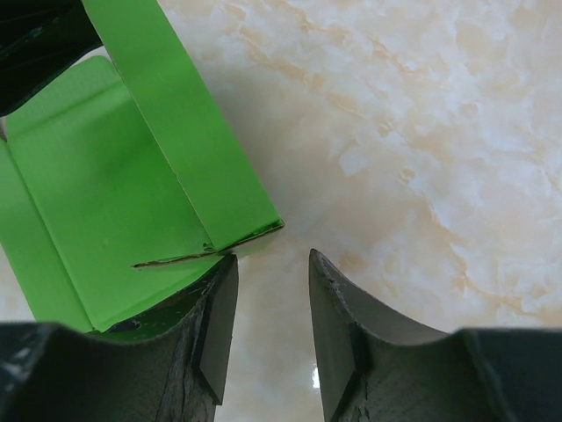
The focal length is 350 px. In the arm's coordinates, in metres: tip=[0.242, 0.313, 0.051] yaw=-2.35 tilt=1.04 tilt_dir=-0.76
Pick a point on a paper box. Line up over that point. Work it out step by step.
Paper box: at (97, 202)
Where the gripper would land: (275, 262)
Gap right in the picture ~ -0.094 m
Gap up in the picture ~ 0.031 m
Picture right, in the arm's axes = (cos(yaw), sin(yaw)) = (cos(-2.35), sin(-2.35)) = (-0.703, -0.711)
Picture up, in the arm's axes = (-sin(yaw), cos(yaw)) = (0.711, -0.703)
Move = gap right * picture right + gap up * picture up = -0.094 * (-0.703, -0.711) + 0.031 * (0.711, -0.703) = (0.088, 0.045) m
Goal = tip + move = (0.242, 0.313) + (0.088, 0.045) = (0.330, 0.358) m
Length of the move = sqrt(0.088**2 + 0.045**2) = 0.099 m
Lined up already (within 0.02 m)? 0.099 >= 0.02, so no
